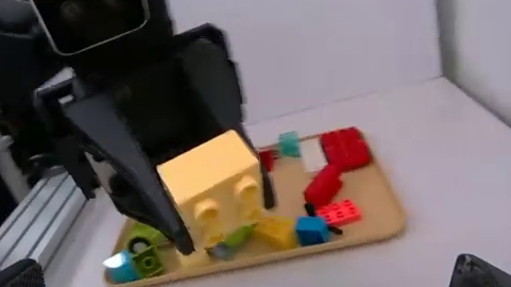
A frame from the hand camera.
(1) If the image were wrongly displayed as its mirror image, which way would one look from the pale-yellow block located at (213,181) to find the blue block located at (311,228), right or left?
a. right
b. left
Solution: b
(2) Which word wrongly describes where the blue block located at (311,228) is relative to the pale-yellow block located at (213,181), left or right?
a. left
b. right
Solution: a
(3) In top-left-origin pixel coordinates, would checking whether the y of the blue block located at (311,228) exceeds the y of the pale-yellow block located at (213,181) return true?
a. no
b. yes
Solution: b
